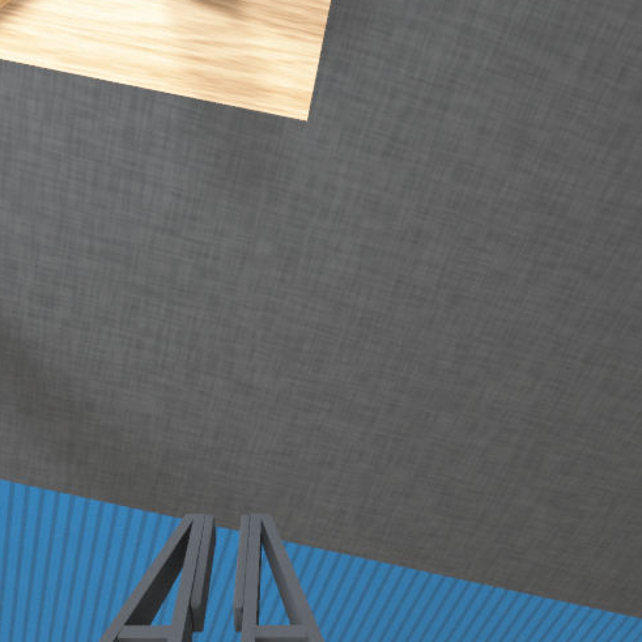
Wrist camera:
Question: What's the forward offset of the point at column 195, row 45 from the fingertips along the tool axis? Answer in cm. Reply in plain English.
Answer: The gripper's remaining advance to be level with the point at column 195, row 45 is 40.9 centimeters.

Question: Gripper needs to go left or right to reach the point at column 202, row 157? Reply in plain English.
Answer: To reach the point at column 202, row 157, the hand has to go left.

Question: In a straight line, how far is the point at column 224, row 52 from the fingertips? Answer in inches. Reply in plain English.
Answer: Measured from the fingertips, the point at column 224, row 52 is 16.6 inches away.

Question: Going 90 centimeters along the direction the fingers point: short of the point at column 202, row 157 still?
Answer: No.

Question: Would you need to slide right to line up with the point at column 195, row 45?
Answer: No.

